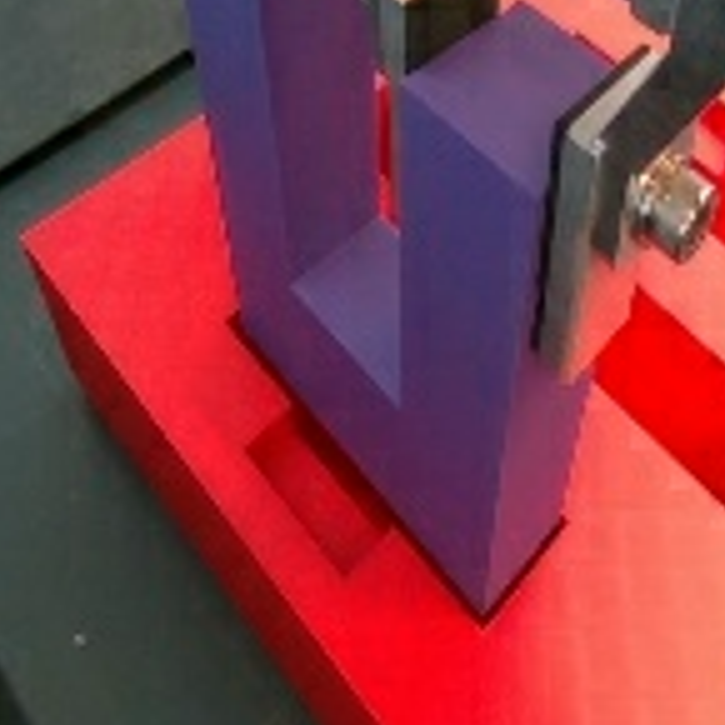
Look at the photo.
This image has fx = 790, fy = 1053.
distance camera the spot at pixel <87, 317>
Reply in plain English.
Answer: About 23.8 centimetres.
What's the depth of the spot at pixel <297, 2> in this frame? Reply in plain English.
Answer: About 16.9 centimetres from the camera.
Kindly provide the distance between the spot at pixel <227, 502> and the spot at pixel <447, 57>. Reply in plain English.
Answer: Roughly 10.8 centimetres.
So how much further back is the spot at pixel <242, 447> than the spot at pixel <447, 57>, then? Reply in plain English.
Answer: The spot at pixel <242, 447> sits 7.6 centimetres further back.
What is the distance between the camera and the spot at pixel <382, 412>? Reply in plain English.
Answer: Roughly 19.2 centimetres from the viewpoint.
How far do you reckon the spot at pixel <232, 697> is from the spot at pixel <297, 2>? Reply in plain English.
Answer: Roughly 14.9 centimetres in a straight line.
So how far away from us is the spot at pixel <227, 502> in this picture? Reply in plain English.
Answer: Depth: 20.7 centimetres.
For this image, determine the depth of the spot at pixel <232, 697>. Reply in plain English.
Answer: The camera is 23.5 centimetres from the spot at pixel <232, 697>.
